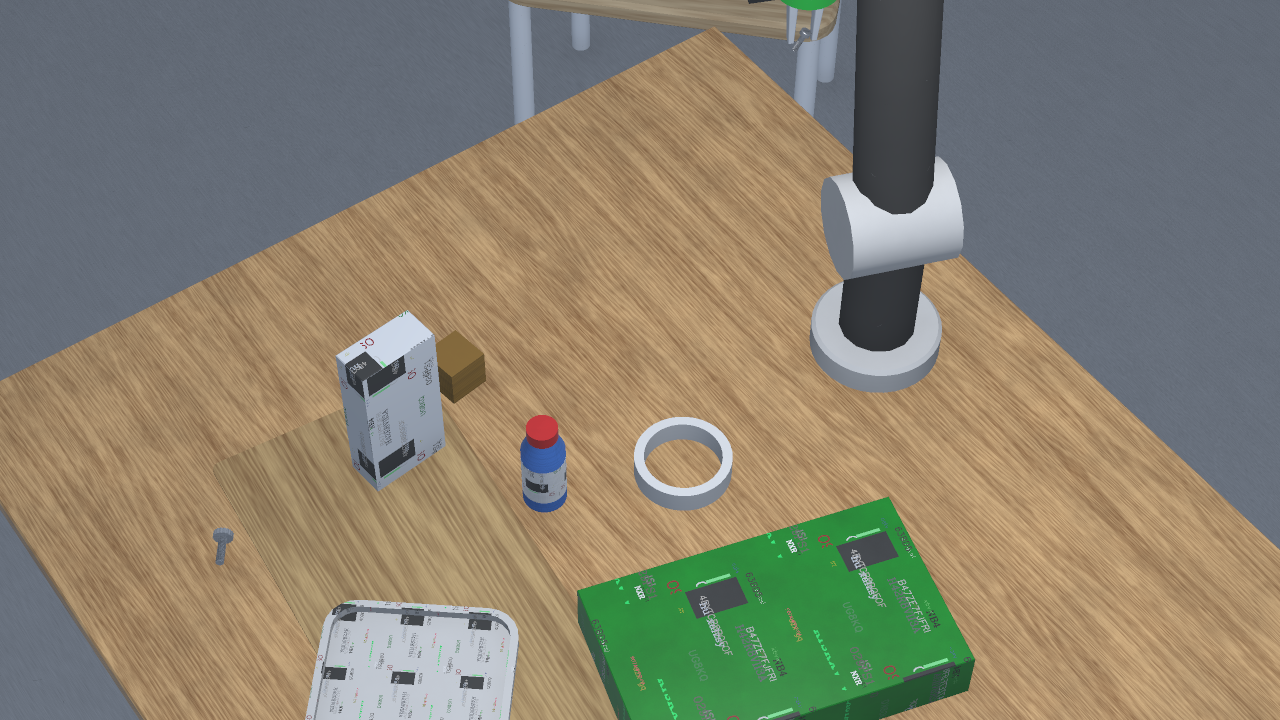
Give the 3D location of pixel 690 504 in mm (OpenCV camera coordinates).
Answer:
(48, 138, 2156)

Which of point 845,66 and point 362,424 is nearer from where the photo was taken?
point 362,424

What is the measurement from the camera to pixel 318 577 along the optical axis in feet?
6.923

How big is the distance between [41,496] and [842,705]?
0.795m

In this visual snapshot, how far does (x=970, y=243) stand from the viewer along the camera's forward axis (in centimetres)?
324.3

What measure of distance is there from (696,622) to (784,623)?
7.9 centimetres

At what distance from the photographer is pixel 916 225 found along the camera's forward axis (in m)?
2.102

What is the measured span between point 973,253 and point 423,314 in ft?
3.793

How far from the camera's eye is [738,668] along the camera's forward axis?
198.7cm

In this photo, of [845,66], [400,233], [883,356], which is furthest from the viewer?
[845,66]

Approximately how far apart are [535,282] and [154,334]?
1.285ft

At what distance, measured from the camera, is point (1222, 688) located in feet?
6.705

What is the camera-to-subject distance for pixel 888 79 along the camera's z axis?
200.1 centimetres

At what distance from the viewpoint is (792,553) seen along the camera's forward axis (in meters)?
2.064

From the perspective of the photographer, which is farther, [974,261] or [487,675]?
[974,261]

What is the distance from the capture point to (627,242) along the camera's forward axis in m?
2.380

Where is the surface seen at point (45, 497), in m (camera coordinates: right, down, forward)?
(-0.570, 0.132, 2.168)
